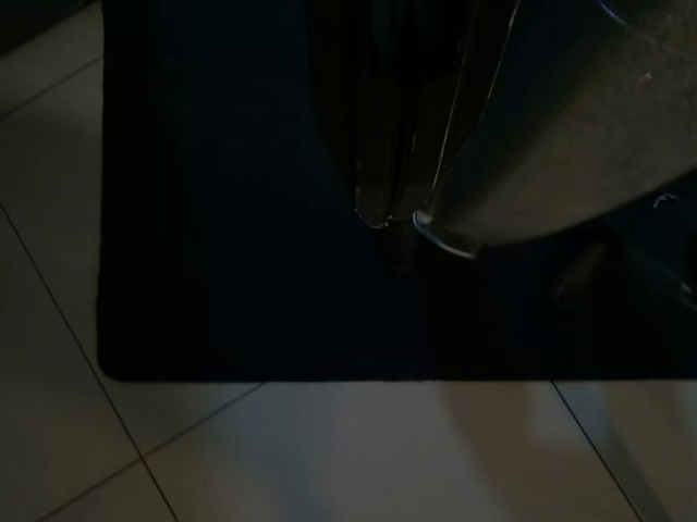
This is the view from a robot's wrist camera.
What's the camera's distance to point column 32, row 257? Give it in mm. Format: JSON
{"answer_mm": 722}

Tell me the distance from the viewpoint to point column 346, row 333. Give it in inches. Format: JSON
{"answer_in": 26.9}

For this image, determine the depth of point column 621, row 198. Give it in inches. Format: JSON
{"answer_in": 7.9}

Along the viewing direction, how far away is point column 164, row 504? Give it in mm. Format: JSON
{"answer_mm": 706}

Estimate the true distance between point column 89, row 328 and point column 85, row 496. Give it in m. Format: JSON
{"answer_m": 0.281}

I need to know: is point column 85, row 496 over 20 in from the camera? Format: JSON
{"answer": true}

